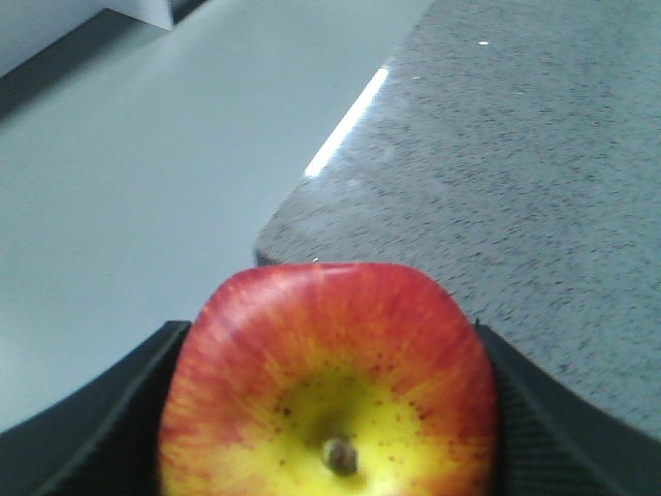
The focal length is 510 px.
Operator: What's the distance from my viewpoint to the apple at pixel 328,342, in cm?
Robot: 9.2 cm
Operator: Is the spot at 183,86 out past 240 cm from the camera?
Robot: no
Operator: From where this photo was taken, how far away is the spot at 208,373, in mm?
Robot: 92 mm
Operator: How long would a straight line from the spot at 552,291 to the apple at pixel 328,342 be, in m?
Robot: 0.294 m
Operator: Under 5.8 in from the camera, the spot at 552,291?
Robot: no
